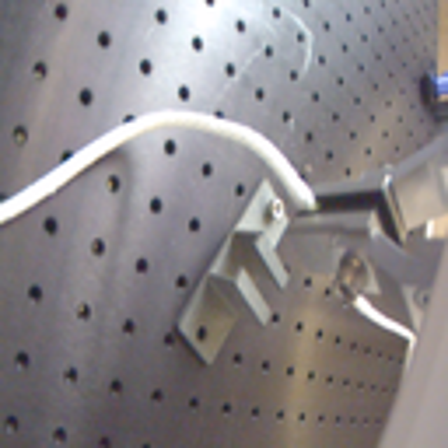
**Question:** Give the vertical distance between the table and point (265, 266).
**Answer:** 2.5 cm

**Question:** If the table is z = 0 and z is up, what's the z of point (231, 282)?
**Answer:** 2.5 cm

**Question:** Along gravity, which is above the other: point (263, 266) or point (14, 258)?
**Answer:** point (263, 266)

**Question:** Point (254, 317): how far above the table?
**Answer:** 2.6 cm

